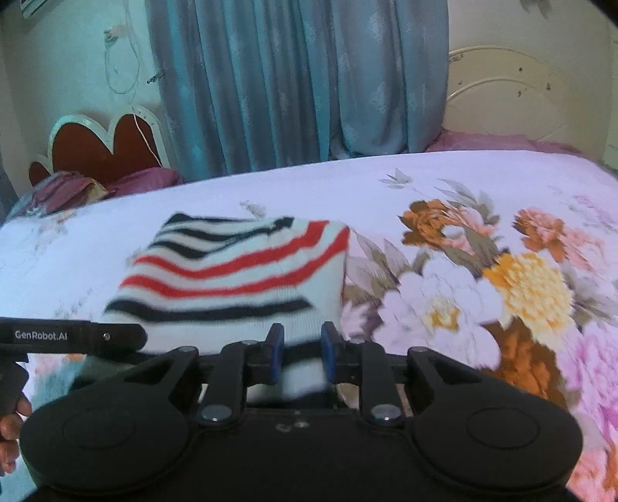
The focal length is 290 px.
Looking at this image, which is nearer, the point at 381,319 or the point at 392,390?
the point at 392,390

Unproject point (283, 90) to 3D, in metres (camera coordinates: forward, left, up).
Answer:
(1.277, 0.113, 0.880)

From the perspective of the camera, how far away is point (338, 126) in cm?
135.5

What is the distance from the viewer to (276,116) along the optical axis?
1342 millimetres

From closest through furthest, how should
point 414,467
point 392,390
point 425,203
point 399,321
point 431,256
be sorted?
point 414,467
point 392,390
point 399,321
point 431,256
point 425,203

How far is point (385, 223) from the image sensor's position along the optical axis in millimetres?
356

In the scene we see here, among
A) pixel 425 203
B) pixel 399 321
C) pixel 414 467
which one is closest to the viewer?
pixel 414 467

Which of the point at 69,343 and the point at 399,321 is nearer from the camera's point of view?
the point at 69,343

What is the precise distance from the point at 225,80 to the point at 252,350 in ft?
5.09

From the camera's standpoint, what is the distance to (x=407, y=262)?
29.6 centimetres

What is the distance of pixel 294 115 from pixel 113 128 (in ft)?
3.76

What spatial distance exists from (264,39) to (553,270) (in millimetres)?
1480

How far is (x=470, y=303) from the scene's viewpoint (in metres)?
0.24

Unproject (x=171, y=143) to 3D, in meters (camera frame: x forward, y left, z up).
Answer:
(1.459, 0.786, 0.707)

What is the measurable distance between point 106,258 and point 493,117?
1915mm

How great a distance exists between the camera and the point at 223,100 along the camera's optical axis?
1299mm

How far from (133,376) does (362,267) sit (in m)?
0.26

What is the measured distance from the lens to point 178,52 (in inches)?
43.71

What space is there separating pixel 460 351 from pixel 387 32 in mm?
1474

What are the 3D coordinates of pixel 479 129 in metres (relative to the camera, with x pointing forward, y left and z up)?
(1.355, -1.028, 0.794)

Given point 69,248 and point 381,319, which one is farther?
point 69,248

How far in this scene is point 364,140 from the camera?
1347 millimetres

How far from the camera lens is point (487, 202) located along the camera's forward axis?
364 millimetres
